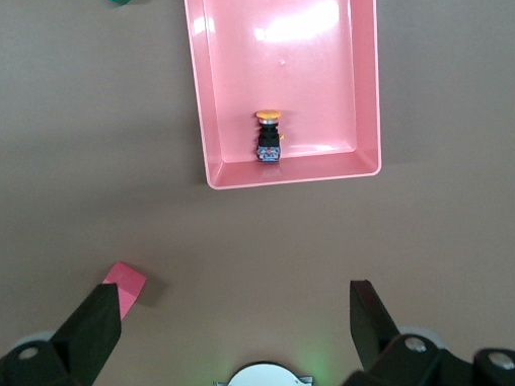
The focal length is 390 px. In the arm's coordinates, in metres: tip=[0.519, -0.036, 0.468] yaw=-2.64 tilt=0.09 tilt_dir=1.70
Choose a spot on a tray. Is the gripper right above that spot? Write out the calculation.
Tray: at (197, 62)
Going straight down, the gripper lands at: (260, 124)
Gap right in the picture ≈ -0.083 m
Gap up in the picture ≈ 0.094 m
Picture right, in the arm's axes = (cos(yaw), sin(yaw)) = (cos(-2.64), sin(-2.64)) = (-0.877, -0.481)
Picture up, in the arm's axes = (-sin(yaw), cos(yaw)) = (0.481, -0.877)
Move = gap right * picture right + gap up * picture up = -0.083 * (-0.877, -0.481) + 0.094 * (0.481, -0.877) = (0.118, -0.043) m
Target = tip + move = (0.519, -0.036) + (0.118, -0.043) = (0.637, -0.079) m
Length of the move = sqrt(0.118^2 + (-0.043)^2) = 0.126 m
Lined up (within 0.02 m)? 0.126 >= 0.02, so no
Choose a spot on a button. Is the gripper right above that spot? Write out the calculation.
Button: at (269, 134)
Going straight down, the gripper lands at: (260, 124)
Gap right in the picture ≈ 0.012 m
Gap up in the picture ≈ -0.015 m
Picture right, in the arm's axes = (cos(yaw), sin(yaw)) = (cos(-2.64), sin(-2.64)) = (-0.877, -0.481)
Picture up, in the arm's axes = (-sin(yaw), cos(yaw)) = (0.481, -0.877)
Move = gap right * picture right + gap up * picture up = 0.012 * (-0.877, -0.481) + (-0.015) * (0.481, -0.877) = (-0.018, 0.007) m
Target = tip + move = (0.519, -0.036) + (-0.018, 0.007) = (0.501, -0.029) m
Length of the move = sqrt((-0.018)^2 + 0.007^2) = 0.019 m
Lined up (within 0.02 m)? 0.019 < 0.02, so yes
